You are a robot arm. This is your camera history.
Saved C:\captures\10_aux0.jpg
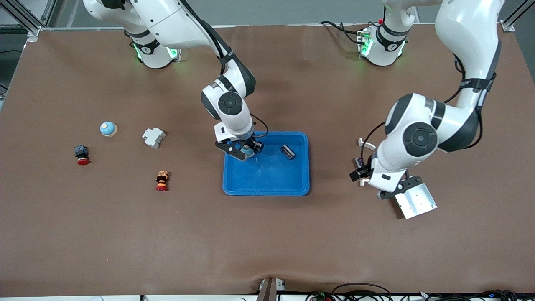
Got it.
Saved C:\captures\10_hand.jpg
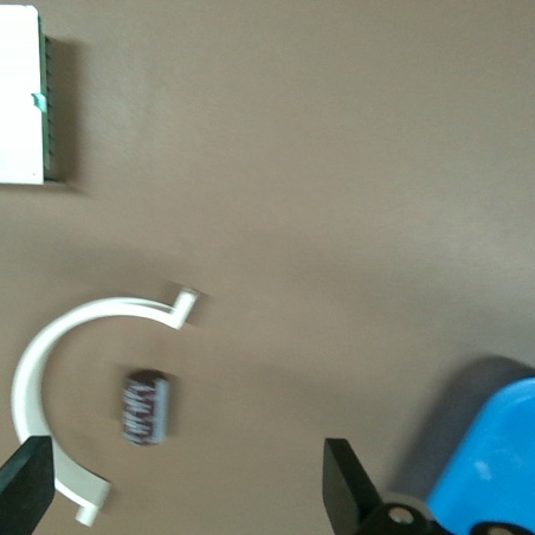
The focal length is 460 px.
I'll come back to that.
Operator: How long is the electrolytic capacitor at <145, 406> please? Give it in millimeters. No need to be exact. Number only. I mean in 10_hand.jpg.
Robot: 52
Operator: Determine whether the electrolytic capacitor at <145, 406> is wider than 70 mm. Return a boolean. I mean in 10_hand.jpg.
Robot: false
